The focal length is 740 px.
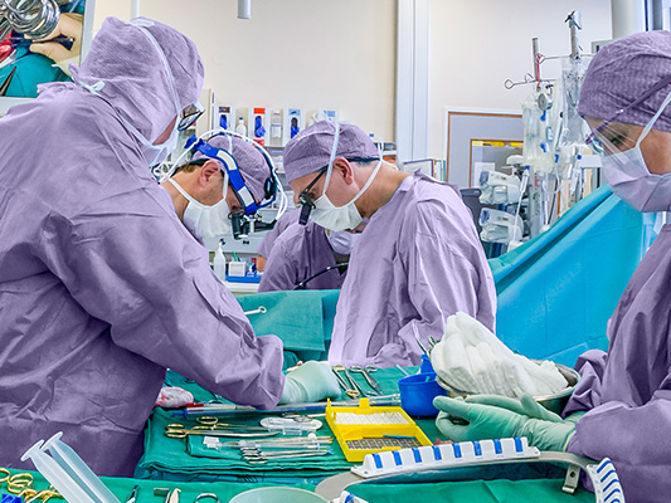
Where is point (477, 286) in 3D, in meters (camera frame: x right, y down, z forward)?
(0.49, 0.12, 2.49)

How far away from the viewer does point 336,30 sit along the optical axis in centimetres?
640

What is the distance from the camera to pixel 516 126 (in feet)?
22.0

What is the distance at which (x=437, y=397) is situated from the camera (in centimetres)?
134

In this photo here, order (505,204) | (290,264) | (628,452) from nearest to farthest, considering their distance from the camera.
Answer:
(628,452) < (290,264) < (505,204)

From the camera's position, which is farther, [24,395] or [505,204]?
[505,204]

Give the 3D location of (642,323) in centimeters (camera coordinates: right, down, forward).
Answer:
(53, 12, 122)

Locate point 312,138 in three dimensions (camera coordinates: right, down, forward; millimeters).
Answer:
(-80, -408, 2675)

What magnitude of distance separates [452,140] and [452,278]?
4.51 metres

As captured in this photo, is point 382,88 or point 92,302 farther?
point 382,88

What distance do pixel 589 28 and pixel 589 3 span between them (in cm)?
23

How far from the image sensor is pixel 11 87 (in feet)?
9.15

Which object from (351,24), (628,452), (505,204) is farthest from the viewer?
(351,24)

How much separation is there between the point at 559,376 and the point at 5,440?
1091mm

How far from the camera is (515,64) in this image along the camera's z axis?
261 inches

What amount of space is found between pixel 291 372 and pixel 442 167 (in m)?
4.26

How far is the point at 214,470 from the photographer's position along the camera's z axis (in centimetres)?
123

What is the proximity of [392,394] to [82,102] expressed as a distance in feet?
3.05

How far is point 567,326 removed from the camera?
286 cm

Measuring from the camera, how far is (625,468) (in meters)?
1.06

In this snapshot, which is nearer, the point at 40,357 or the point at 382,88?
the point at 40,357

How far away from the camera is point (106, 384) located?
149 centimetres

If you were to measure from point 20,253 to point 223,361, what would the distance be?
0.43 metres
